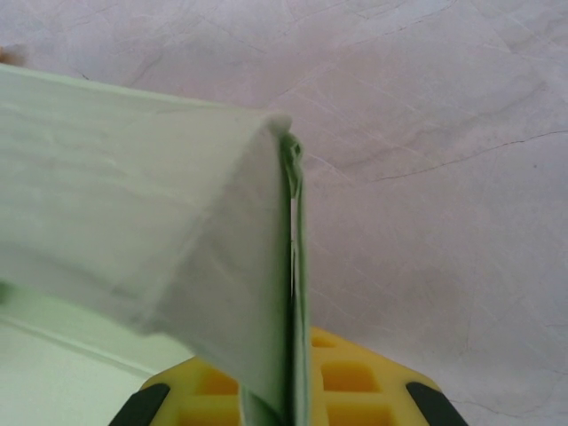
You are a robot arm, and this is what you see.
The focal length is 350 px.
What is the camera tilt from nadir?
roughly 25°

